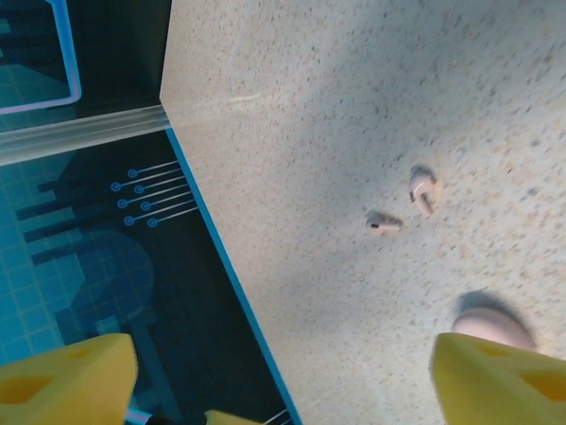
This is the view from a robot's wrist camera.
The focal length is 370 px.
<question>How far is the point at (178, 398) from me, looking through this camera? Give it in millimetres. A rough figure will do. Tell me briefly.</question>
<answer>Looks like 635 mm.</answer>
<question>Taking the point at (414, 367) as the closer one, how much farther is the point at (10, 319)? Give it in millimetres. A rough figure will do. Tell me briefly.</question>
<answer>255 mm farther.</answer>
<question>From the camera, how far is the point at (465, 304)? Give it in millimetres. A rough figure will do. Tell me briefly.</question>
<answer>Close to 262 mm.</answer>
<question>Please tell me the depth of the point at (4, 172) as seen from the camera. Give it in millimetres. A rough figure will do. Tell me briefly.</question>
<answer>Maybe 652 mm.</answer>
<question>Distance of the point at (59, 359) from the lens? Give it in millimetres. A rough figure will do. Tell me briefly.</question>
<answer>Roughly 76 mm.</answer>
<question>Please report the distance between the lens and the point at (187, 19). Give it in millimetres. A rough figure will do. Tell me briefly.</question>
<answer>Roughly 507 mm from the viewpoint.</answer>
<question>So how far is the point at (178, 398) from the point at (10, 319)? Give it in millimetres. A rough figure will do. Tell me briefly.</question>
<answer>About 303 mm, straight-line.</answer>
